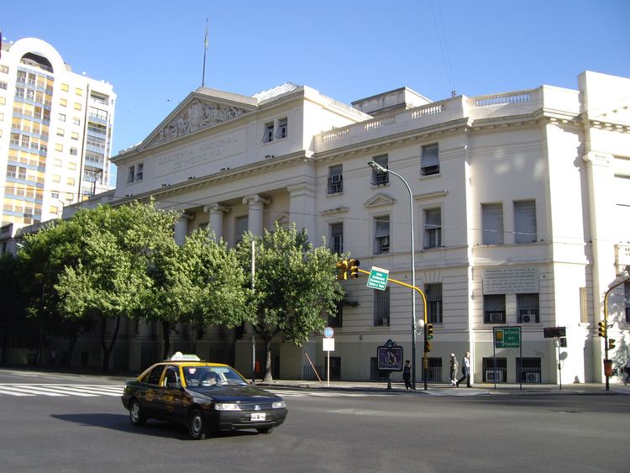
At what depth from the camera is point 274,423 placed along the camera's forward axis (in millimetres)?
11750

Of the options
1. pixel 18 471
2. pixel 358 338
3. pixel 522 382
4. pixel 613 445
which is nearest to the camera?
pixel 18 471

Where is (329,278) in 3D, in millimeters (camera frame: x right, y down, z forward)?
(803, 2294, 34656)

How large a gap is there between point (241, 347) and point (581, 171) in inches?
914

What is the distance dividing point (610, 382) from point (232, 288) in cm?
1982

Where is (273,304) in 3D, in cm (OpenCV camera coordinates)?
(-232, 379, 3534)

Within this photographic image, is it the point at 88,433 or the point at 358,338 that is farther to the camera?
the point at 358,338

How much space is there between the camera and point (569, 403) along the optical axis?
2064 cm

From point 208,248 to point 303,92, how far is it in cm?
1185

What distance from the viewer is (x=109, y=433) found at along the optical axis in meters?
12.2

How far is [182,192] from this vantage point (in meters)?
48.6

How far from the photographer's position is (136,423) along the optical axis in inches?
526

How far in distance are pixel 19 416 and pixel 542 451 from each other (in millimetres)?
11483

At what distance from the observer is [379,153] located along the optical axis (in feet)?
125

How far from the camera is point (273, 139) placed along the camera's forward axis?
42938 millimetres

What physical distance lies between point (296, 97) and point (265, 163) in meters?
4.75

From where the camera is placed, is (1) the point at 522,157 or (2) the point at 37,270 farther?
(2) the point at 37,270

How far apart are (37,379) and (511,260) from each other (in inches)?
996

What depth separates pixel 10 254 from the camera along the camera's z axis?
5594 cm

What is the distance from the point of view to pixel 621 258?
33.1 meters

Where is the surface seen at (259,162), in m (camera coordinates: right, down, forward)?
(-3.65, -4.90, 42.09)

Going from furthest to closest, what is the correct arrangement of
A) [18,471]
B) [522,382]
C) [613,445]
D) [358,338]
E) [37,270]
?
[37,270]
[358,338]
[522,382]
[613,445]
[18,471]

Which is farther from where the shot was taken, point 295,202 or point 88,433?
point 295,202
